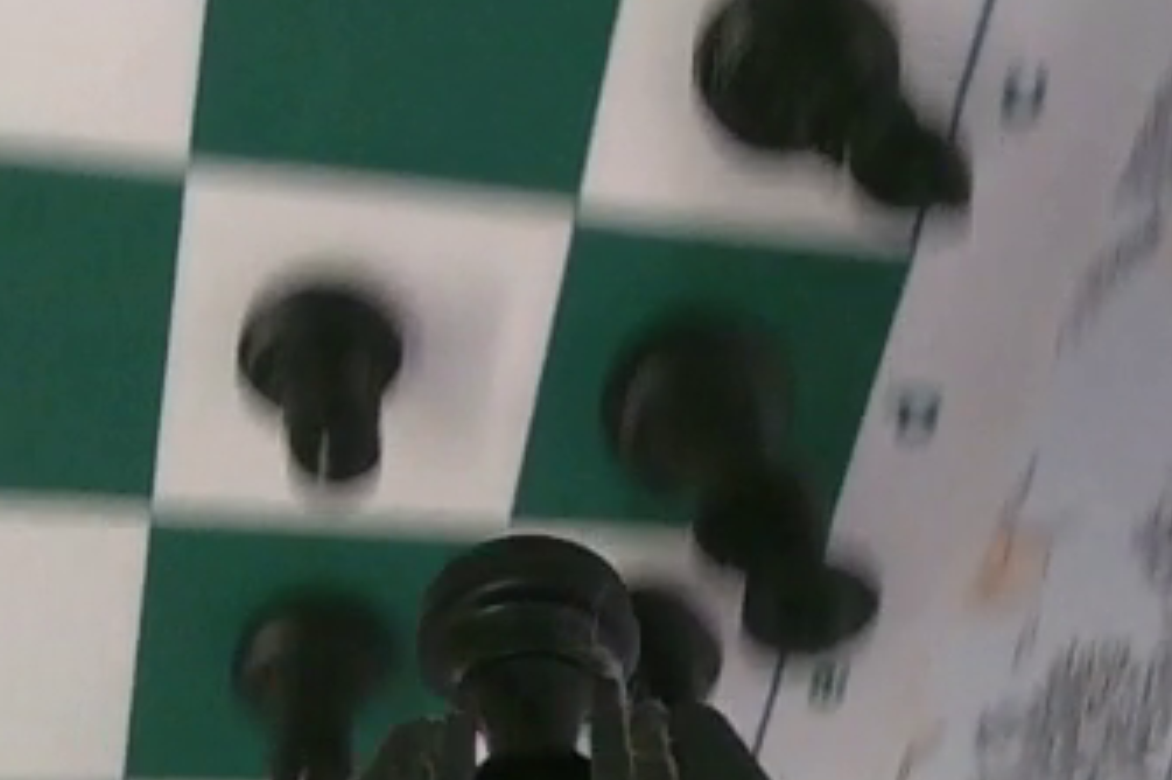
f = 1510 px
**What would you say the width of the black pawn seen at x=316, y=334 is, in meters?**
0.015 meters

